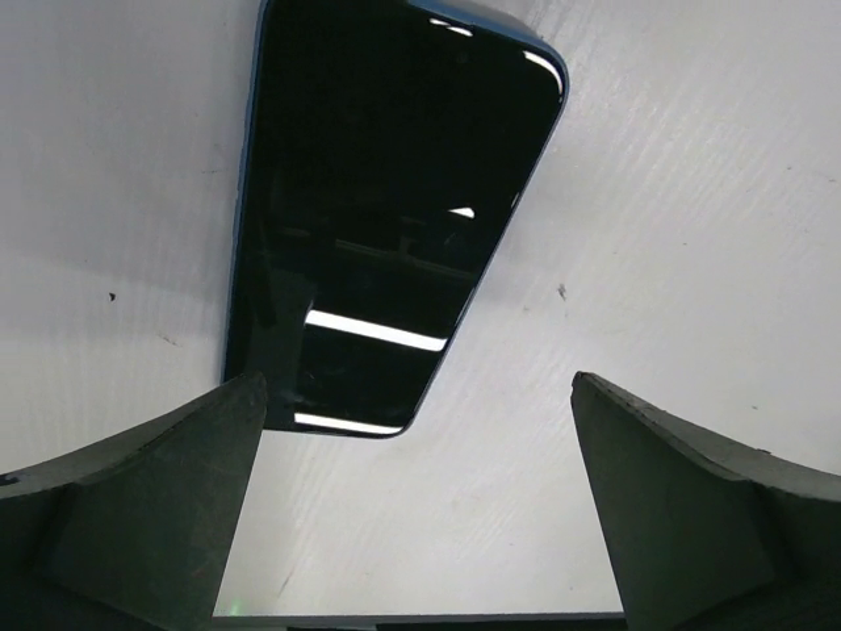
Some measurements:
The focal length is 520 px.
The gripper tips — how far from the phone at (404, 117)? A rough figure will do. roughly 7 cm
